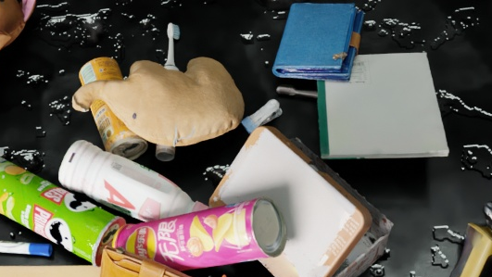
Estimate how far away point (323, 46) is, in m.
1.15
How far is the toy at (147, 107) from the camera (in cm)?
111.5
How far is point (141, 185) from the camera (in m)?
1.07
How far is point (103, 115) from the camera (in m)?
1.14
